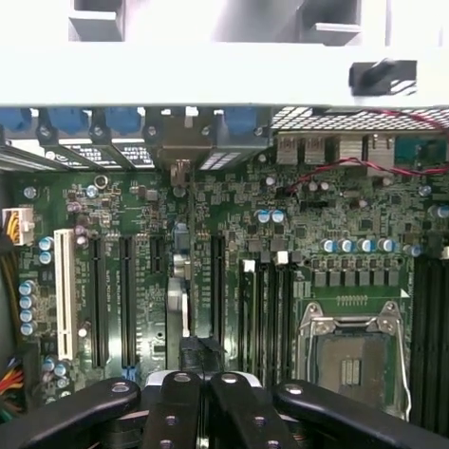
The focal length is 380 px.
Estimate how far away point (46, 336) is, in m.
0.255
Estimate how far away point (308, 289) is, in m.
0.259
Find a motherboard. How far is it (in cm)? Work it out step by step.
Location: (278, 268)
Edges: (21, 297), (413, 279)
Apparent size = sqrt((413 - 21)^2 + (297 - 279)^2) = 392 px
Real size ≈ 27.1 cm
Distance = focal length * real size / apparent size = 380 * 27.1 / 392 = 26.3 cm
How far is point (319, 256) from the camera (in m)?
0.258
